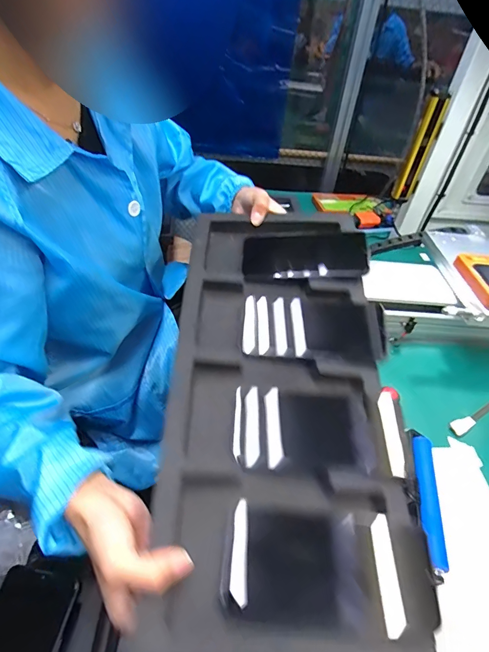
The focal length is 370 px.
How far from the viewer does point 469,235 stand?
28.88 inches

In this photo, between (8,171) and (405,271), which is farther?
(405,271)

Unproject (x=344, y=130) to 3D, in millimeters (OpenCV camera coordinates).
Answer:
(295, -580, 1101)

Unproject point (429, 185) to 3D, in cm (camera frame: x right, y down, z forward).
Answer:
(40.3, -30.6, 81.0)

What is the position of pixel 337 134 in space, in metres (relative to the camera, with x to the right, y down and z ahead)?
(0.277, -0.572, 1.106)

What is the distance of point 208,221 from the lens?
519mm

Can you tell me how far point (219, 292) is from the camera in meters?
0.458

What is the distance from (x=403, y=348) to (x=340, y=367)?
0.298m

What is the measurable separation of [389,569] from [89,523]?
24.2cm

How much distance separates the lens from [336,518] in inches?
12.45

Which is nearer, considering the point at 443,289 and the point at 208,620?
the point at 208,620

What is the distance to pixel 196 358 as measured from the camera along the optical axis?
0.386 metres

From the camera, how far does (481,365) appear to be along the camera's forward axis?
63.9 cm

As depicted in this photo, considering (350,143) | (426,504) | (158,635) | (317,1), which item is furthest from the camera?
(317,1)

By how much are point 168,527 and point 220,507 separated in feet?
0.142

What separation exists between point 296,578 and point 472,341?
1.827 ft

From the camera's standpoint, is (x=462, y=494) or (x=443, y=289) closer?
(x=462, y=494)

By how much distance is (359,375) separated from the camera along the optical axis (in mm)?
397

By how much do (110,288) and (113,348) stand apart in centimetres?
10.5

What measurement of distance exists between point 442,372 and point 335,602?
45.0cm

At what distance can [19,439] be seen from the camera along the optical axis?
1.176 ft

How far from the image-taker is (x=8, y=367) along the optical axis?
16.30 inches

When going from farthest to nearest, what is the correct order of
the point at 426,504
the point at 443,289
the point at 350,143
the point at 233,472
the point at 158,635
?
the point at 350,143 → the point at 443,289 → the point at 426,504 → the point at 233,472 → the point at 158,635
